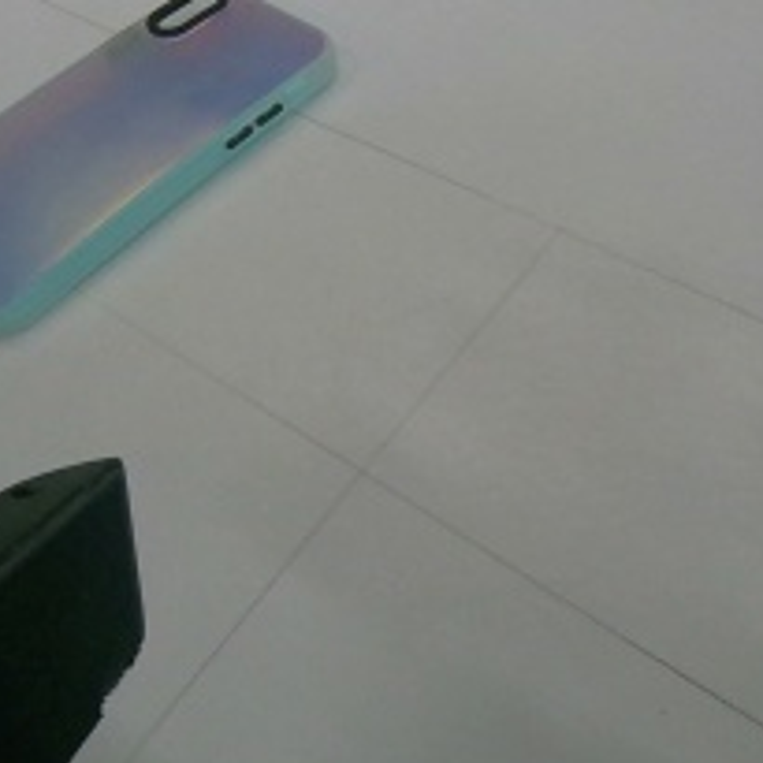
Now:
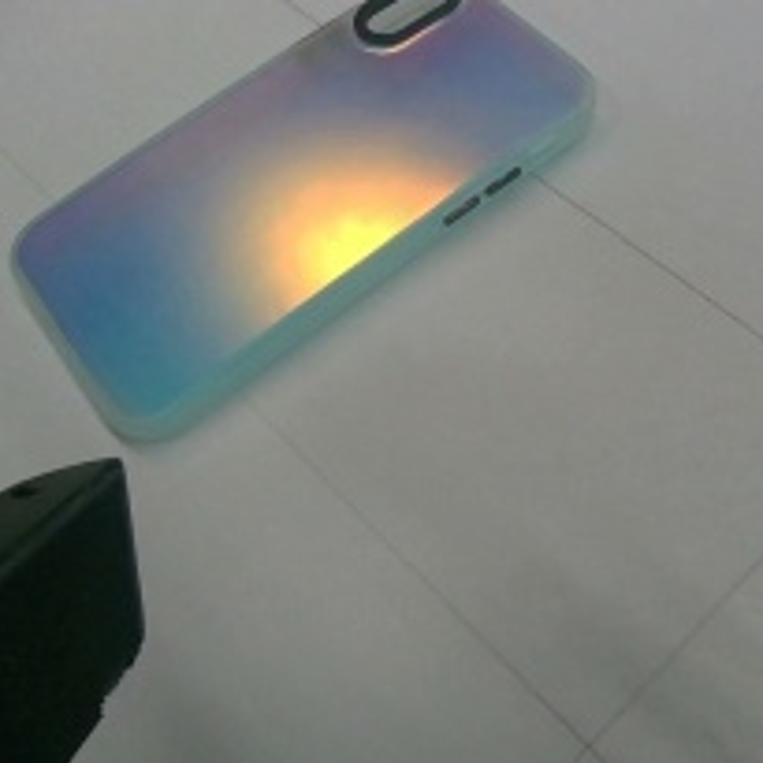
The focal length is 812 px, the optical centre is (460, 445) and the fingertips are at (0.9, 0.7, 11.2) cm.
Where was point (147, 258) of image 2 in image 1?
out of view
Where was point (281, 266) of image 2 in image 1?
[99, 193]
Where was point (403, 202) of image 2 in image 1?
[191, 139]
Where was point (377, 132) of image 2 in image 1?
[168, 93]
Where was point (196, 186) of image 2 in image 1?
[27, 147]
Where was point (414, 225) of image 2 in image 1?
[201, 149]
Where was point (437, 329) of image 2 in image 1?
[228, 223]
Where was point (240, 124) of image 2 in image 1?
[60, 103]
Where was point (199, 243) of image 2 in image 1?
[32, 186]
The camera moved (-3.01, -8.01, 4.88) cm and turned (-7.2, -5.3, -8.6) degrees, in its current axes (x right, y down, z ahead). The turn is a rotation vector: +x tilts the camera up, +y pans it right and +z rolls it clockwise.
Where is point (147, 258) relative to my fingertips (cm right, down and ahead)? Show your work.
In image 1: out of view, so can't triangulate
Depth ≈ 20.2 cm
Right of the camera = (x - centre x) * depth / focal length = (147 - 460) * 20.2 / 812 = -7.8 cm
Down from the camera = (y - centre y) * depth / focal length = (258 - 445) * 20.2 / 812 = -4.7 cm
Offset = (right, down, depth) - fingertips = (-7.8, -4.7, 20.2) - (0.9, 0.7, 11.2) = (-8.7, -5.4, 9.0) cm
Between the fingers? no
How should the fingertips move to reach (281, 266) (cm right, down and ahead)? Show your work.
In image 1: (99, 193)
Lens distortion: small
Corrected for the turn = (99, 193) rotated by (7.2, 5.3, 8.6) degrees = (219, 40)
Disparity in y = 40 - 266 = -226 px
Pixels from centre = 40 - 445 = -405 px
Depth = (focal length * move down - pixels from centre * move ahead) / disparity = (812 * (-8.01) - (-405) * 4.88) / (-226) = (-6504.12 - (-1976.4)) / (-226) = -4527.72 / (-226) = 20.0 cm
Right of the camera = (x - centre x) * depth / focal length = (281 - 460) * 20.0 / 812 = -4.4 cm
Down from the camera = (y - centre y) * depth / focal length = (266 - 445) * 20.0 / 812 = -4.4 cm
Offset = (right, down, depth) - fingertips = (-4.4, -4.4, 20.0) - (0.9, 0.7, 11.2) = (-5.3, -5.1, 8.8) cm
Between the fingers? no
